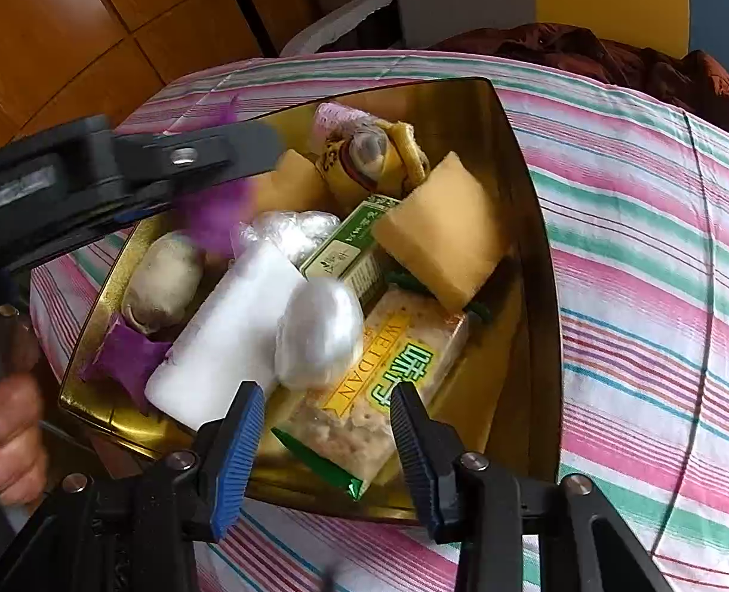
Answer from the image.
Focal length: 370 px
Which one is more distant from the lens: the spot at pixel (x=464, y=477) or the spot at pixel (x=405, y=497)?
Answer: The spot at pixel (x=405, y=497).
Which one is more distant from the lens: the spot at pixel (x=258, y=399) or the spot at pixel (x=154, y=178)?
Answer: The spot at pixel (x=258, y=399).
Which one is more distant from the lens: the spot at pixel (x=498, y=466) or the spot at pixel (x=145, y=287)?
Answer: The spot at pixel (x=145, y=287).
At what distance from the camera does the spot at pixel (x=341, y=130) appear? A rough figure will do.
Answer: 22 cm.
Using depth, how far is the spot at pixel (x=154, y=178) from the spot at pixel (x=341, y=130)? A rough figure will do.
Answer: 17 cm.
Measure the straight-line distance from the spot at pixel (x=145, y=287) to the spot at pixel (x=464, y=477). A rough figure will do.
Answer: 23 cm.
